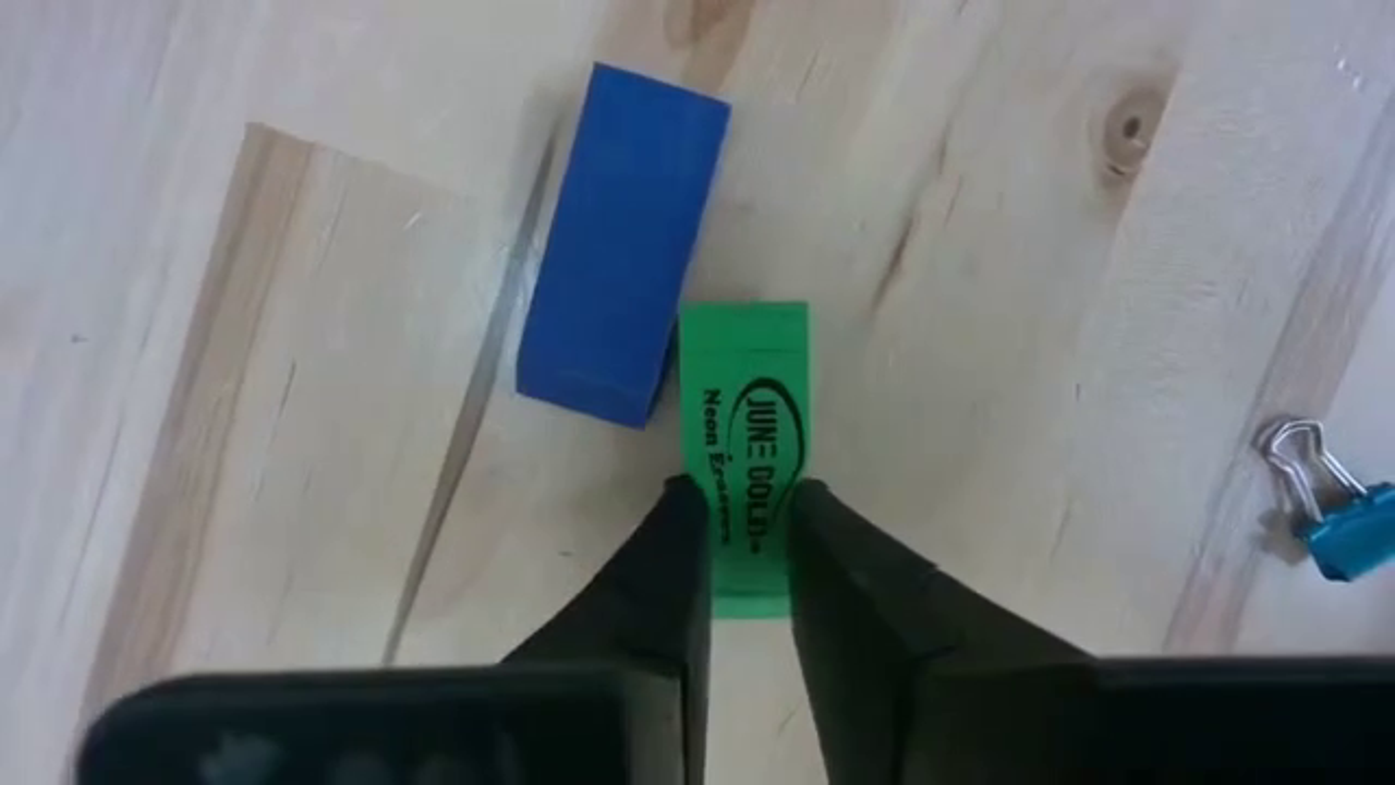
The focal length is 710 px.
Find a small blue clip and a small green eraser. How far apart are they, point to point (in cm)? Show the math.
Small blue clip: at (1348, 533), depth ≈ 10.7 cm
Small green eraser: at (744, 339), depth ≈ 9.8 cm
Gap across the image ≈ 9.7 cm
Depth gap = 10.7 − 9.8 = 0.9 cm
Straight-line distance = √(gap across the image² + depth gap²) = √(9.7² + 0.9²) = 9.7 cm
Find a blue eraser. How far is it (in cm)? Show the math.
Location: (646, 149)
Edge pixels: (578, 410), (664, 83)
Span in the image = √((664 − 578)² + (410 − 83)²) = 338 px
Real span ≈ 4.6 cm
Distance from the camera = focal length × real span ÷ span in the image = 710 × 4.6 ÷ 338 = 9.7 cm
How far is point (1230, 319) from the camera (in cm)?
10.5
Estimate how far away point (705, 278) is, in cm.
10.3
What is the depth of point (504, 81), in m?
0.10
